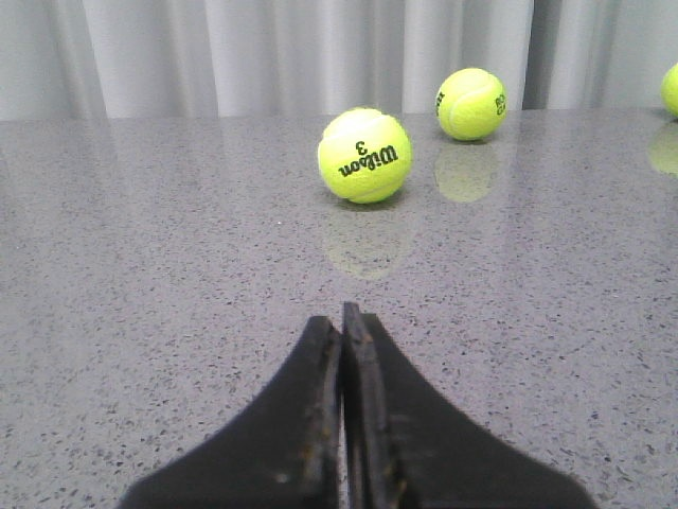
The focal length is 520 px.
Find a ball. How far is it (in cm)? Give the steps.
Pixel: (363, 147)
Opposite edges: (364, 108), (364, 203)
Apparent size = 203 − 108 = 95 px
Real size ≈ 6.8 cm
Distance = focal length × real size / apparent size = 520 × 6.8 / 95 = 37.2 cm
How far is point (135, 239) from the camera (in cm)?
35.4
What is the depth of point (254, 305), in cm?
27.4
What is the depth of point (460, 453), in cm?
6.7
